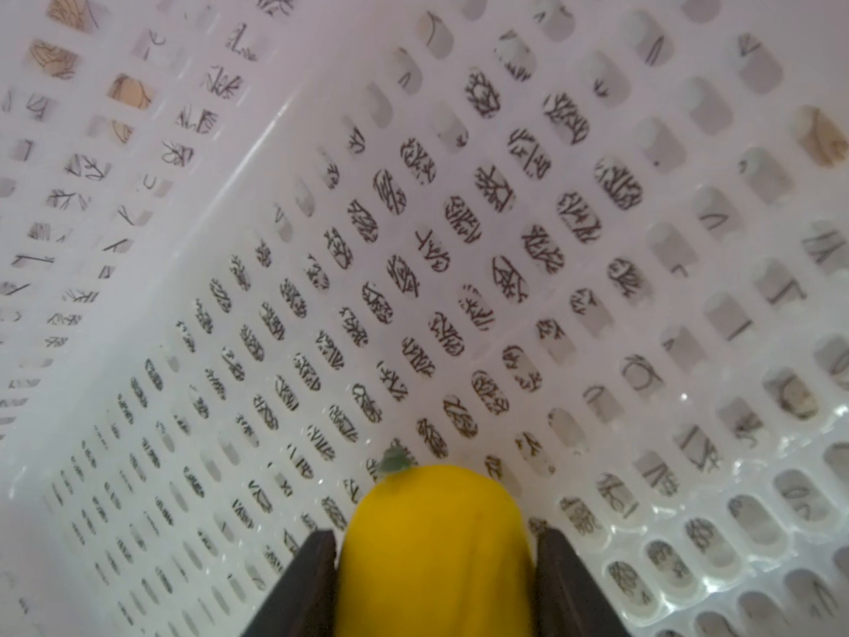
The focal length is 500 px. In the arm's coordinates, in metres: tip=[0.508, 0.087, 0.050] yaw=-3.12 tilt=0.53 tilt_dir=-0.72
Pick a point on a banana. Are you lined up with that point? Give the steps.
Banana: at (434, 583)
Spot straight below the gripper: (431, 560)
Gap right in the image ≈ 0.004 m
Gap up in the image ≈ 0.004 m
Image right, in the arm's axes = (cos(yaw), sin(yaw)) = (cos(-3.12), sin(-3.12)) = (-1.000, -0.022)
Image up, in the arm's axes = (-sin(yaw), cos(yaw)) = (0.022, -1.000)
Move = gap right · image right + gap up · image up = 0.004 · (-1.000, -0.022) + 0.004 · (0.022, -1.000) = (-0.004, -0.004) m
Goal = tip + move = (0.508, 0.087) + (-0.004, -0.004) = (0.504, 0.083) m
Length of the move = √((-0.004)² + (-0.004)²) = 0.006 m
Lined up (within 0.02 m)? 0.006 < 0.02, so yes
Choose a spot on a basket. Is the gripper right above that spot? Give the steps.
Basket: at (733, 168)
Spot straight below the gripper: (431, 560)
Gap right in the image ≈ 0.050 m
Gap up in the image ≈ 0.069 m
Image right, in the arm's axes = (cos(yaw), sin(yaw)) = (cos(-3.12), sin(-3.12)) = (-1.000, -0.022)
Image up, in the arm's axes = (-sin(yaw), cos(yaw)) = (0.022, -1.000)
Move = gap right · image right + gap up · image up = 0.050 · (-1.000, -0.022) + 0.069 · (0.022, -1.000) = (-0.048, -0.070) m
Goal = tip + move = (0.508, 0.087) + (-0.048, -0.070) = (0.460, 0.017) m
Length of the move = √((-0.048)² + (-0.070)²) = 0.085 m
Lined up (within 0.02 m)? 0.085 ≥ 0.02, so no
